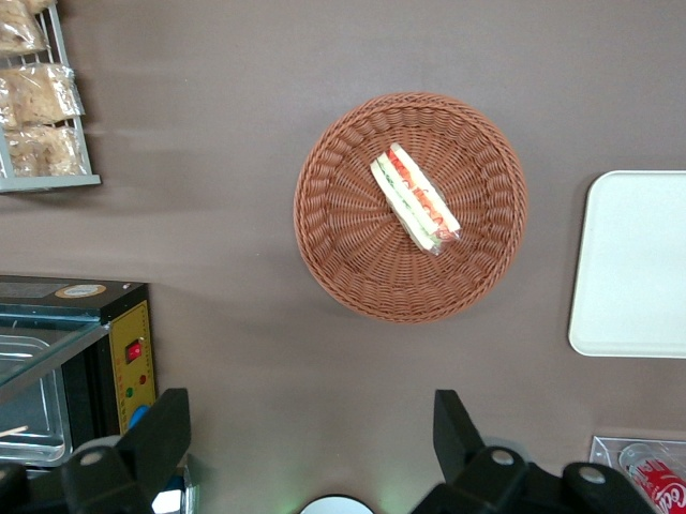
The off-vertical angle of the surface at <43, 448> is 69 deg.
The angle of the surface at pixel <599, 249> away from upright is 88 deg.
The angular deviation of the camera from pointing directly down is 14 deg.
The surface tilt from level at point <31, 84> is 7 deg.
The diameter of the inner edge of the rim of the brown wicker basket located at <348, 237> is 0.275 metres.
